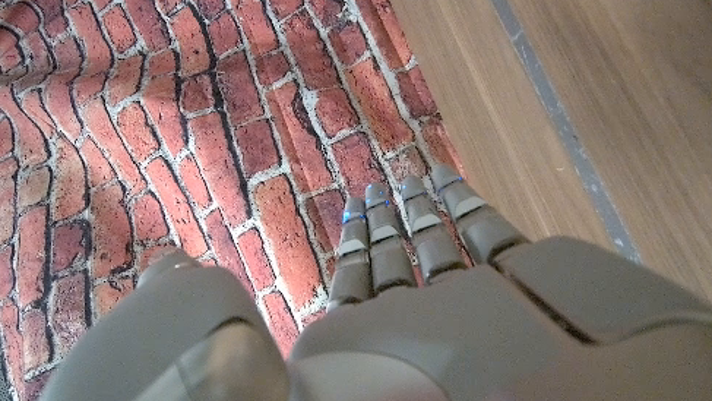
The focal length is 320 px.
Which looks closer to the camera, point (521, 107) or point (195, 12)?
point (521, 107)

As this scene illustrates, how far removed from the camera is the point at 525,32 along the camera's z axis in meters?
0.24

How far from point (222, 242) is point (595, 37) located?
1.680ft

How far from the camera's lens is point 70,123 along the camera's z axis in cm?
61.0

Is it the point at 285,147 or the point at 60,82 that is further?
the point at 60,82

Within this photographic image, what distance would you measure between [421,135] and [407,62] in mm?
131

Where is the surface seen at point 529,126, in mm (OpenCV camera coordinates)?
(145, -57, 283)

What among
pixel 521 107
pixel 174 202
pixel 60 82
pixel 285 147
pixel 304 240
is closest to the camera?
pixel 521 107

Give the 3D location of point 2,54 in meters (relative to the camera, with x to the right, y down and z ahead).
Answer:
(-0.816, -0.307, 0.720)

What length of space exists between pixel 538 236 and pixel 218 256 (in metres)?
0.47

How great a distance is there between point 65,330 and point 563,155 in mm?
695

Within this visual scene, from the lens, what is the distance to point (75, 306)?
19.67 inches

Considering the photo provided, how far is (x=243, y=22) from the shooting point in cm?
64.8

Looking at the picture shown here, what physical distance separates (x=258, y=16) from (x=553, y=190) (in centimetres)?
60.2

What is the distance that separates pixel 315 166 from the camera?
504mm

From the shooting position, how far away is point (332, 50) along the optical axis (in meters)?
0.59

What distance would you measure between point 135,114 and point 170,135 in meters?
0.09

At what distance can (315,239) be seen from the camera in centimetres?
47.2

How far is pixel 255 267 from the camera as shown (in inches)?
19.15

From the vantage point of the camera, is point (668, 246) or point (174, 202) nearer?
point (668, 246)

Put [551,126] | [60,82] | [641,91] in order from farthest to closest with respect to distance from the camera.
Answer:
[60,82] → [551,126] → [641,91]

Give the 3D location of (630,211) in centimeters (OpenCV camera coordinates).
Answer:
(16.8, 0.7, 20.8)

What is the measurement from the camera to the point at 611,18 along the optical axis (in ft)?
0.56
